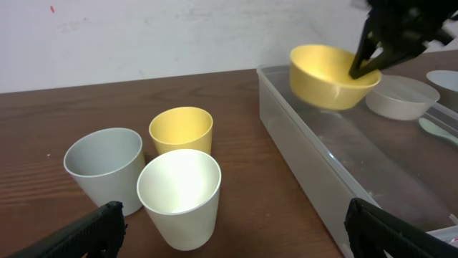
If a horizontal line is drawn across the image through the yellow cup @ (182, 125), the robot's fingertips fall below it.
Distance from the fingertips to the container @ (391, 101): 427 mm.
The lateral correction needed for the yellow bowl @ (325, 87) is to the right.
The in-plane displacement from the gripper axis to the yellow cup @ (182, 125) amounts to 65 mm to the left and 62 mm down.
